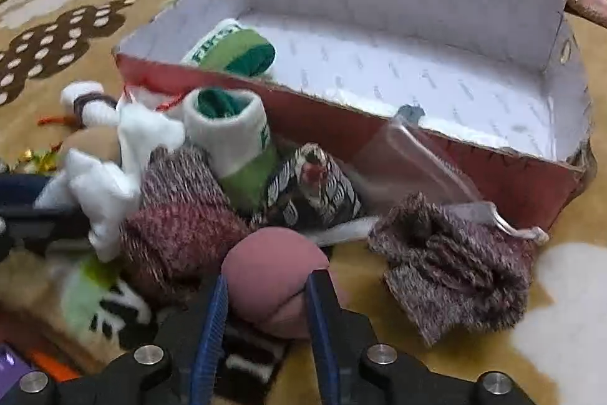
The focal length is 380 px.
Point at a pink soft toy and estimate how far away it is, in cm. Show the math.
Pixel: (266, 269)
Endpoints: (257, 327), (286, 229)
Size in the image = √((286 − 257)² + (327 − 229)²) = 102 px
Physical size ≈ 3.6 cm
Distance from the camera = focal length × physical size / size in the image = 380 × 3.6 / 102 = 13.4 cm
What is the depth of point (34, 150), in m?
0.247
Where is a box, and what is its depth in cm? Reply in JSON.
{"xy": [387, 19], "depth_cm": 28.9}
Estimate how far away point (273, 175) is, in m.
0.172
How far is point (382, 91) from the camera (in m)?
0.241
